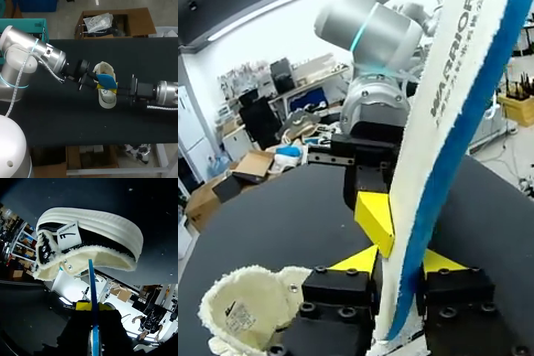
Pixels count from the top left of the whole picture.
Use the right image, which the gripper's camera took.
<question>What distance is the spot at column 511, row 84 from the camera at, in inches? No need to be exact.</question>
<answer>69 inches.</answer>
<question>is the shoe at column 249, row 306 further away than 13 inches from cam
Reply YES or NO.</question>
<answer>NO</answer>
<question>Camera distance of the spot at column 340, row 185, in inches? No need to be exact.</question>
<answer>I'd estimate 18 inches.</answer>
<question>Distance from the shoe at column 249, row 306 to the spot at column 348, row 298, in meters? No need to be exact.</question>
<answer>Best guess: 0.12 meters.</answer>
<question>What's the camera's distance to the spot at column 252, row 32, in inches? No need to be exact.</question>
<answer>145 inches, roughly.</answer>
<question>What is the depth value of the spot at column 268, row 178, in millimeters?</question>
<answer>It's 1330 millimeters away.</answer>
